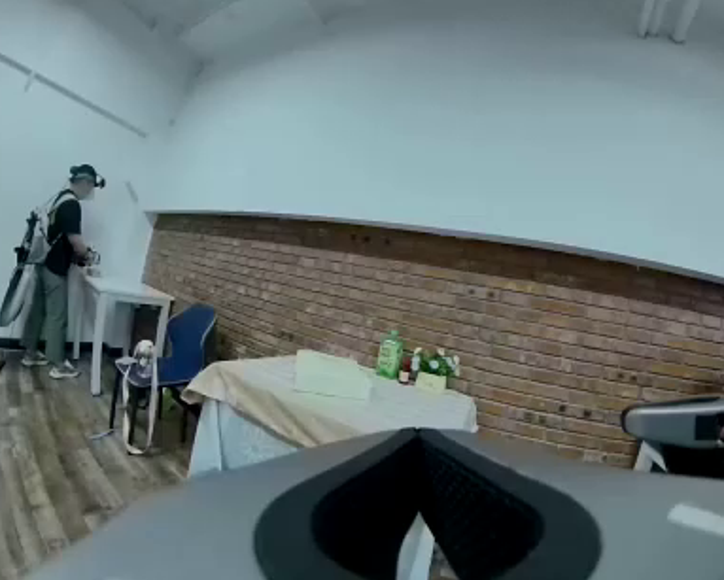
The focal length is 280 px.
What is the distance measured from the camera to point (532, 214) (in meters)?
1.004

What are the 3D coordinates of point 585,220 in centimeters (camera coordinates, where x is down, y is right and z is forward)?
(-29.2, 87.6, 90.2)

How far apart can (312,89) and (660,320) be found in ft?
7.767

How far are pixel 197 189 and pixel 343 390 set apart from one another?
202.1 cm

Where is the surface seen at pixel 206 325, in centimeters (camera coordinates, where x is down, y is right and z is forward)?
(20.9, -93.2, 166.4)

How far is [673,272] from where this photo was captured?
790 mm

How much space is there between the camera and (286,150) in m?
1.691

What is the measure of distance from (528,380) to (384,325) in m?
0.702

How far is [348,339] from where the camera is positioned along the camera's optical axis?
4.712 feet

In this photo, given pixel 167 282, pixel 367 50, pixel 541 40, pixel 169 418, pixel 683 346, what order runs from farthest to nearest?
pixel 167 282, pixel 169 418, pixel 367 50, pixel 541 40, pixel 683 346

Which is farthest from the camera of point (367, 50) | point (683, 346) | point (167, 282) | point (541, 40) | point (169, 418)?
point (167, 282)

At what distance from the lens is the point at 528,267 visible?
1101 mm

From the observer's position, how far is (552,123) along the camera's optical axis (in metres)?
1.010

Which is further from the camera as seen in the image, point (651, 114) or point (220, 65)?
point (220, 65)

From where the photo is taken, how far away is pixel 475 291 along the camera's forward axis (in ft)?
3.907

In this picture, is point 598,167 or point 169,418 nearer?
point 598,167

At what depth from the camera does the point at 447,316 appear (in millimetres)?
1232

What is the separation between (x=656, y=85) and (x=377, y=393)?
2002mm

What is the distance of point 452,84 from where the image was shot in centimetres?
126.9

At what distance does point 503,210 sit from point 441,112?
0.641 meters

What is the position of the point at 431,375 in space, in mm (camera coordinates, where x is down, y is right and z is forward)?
(349, 276, 1104)

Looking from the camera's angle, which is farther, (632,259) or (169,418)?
(169,418)

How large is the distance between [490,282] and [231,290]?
1.615 meters
